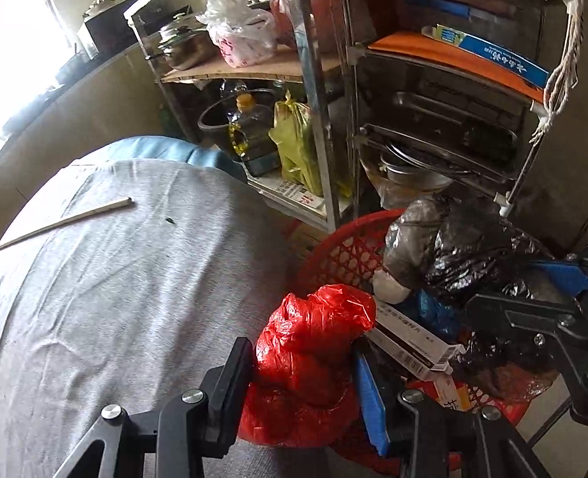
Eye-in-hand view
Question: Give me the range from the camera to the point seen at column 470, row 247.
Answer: approx. 106 mm

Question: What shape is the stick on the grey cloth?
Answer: It is long, thin and straight.

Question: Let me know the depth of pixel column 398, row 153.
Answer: approx. 461 mm

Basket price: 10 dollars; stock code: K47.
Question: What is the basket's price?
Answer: 10 dollars

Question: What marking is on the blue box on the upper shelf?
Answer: The blue box has white lettering on it.

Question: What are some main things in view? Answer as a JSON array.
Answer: ["red plastic bag", "basket", "black plastic bag", "grey cloth", "stick", "metal shelves", "bottle", "pot", "blue box", "gripper"]

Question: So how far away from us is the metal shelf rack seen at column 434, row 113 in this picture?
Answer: approx. 513 mm

